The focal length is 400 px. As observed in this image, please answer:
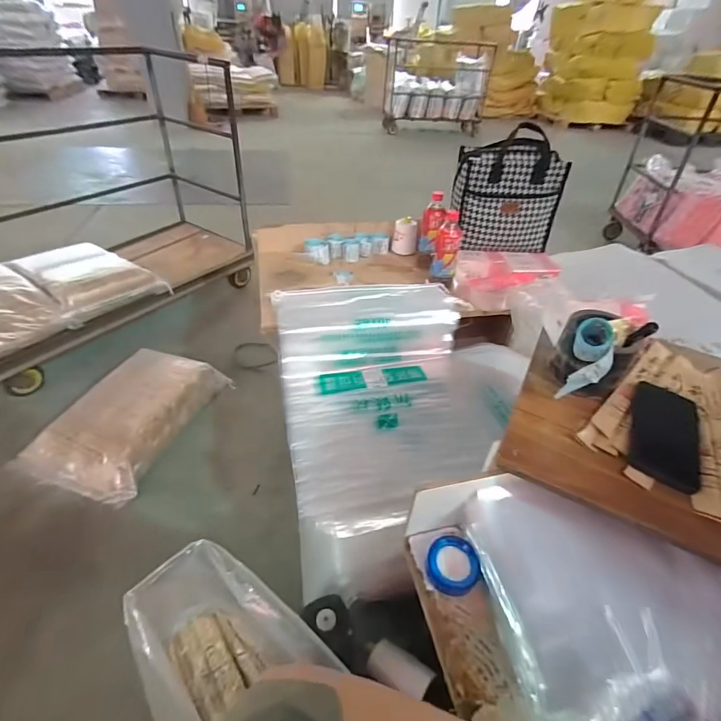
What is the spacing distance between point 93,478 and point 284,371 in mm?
598

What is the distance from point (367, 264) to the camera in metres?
1.28

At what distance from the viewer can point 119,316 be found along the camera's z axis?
4.907 feet

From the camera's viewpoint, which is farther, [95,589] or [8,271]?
[8,271]

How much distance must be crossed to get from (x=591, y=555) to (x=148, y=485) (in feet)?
3.89

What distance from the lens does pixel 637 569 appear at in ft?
1.50

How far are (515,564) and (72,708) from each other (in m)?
0.91

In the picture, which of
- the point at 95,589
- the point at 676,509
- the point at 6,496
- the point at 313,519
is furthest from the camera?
the point at 6,496

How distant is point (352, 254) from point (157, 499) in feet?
3.15

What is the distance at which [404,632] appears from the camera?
843 millimetres

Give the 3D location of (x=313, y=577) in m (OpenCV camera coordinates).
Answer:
(-0.086, 0.392, 0.729)

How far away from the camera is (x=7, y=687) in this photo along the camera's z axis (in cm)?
75.7

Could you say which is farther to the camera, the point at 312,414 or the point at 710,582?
the point at 312,414

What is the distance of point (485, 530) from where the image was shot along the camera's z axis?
511mm

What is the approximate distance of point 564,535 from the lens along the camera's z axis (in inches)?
19.67

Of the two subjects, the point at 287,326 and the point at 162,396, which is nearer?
the point at 287,326

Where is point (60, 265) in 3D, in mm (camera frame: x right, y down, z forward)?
(-1166, -368, 1570)

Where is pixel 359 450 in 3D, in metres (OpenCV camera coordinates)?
(-0.002, 0.183, 0.817)

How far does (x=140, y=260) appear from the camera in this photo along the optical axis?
1.72 metres

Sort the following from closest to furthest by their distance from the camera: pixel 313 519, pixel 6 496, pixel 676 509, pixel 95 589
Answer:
pixel 676 509
pixel 313 519
pixel 95 589
pixel 6 496

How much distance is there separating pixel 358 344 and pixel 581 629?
27.39 inches

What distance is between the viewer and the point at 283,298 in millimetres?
1001

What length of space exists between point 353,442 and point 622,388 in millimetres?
481
